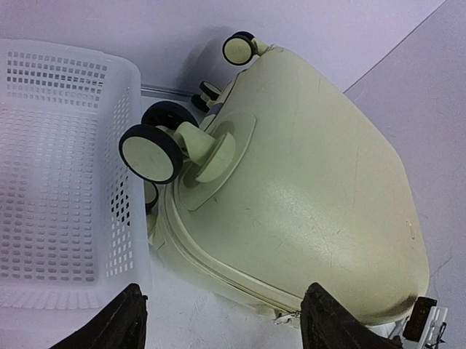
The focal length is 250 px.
Query: Horizontally, relative to the basket at x=73, y=234, is the black-and-cream wheel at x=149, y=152 left or right in the picture?
Result: right
Query: Would carrying the black-and-cream wheel to the basket at x=73, y=234 move it farther from the camera or closer to the camera?
Result: farther
Query: quick one: in the image, would the black-and-cream wheel go down or up to get to the basket at x=73, y=234?
Result: down
